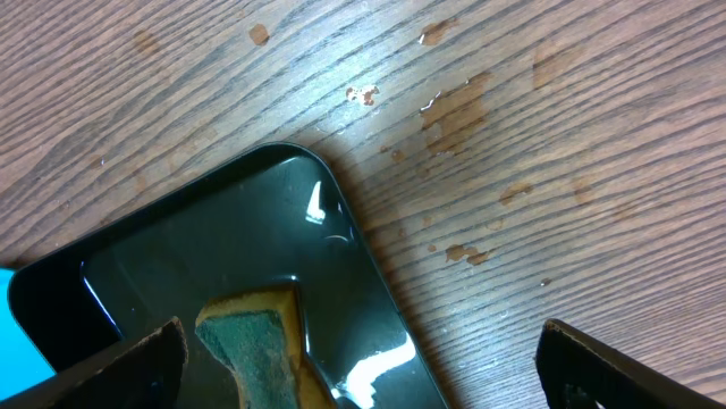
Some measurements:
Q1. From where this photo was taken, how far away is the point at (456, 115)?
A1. 18.9 centimetres.

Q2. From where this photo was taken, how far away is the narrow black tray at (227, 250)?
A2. 21.5 centimetres.

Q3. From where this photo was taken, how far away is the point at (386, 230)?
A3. 20.7 centimetres.

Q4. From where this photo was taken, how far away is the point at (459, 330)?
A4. 21.9 centimetres.

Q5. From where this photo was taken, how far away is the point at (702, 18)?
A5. 17.0 centimetres.

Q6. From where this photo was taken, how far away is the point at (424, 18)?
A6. 17.9 centimetres.

